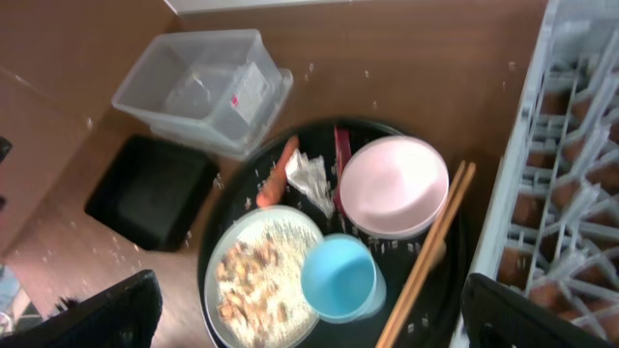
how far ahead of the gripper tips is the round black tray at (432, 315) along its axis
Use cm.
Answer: About 15.8 cm along the axis.
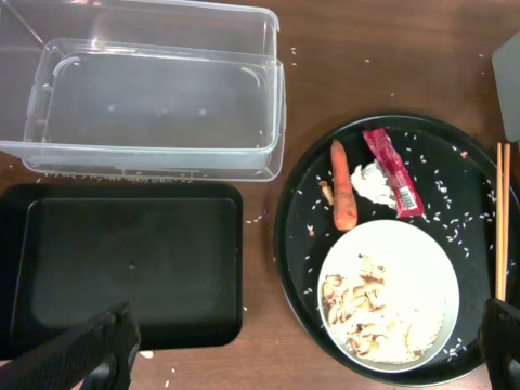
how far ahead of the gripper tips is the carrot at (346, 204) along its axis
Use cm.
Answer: About 33.4 cm along the axis.
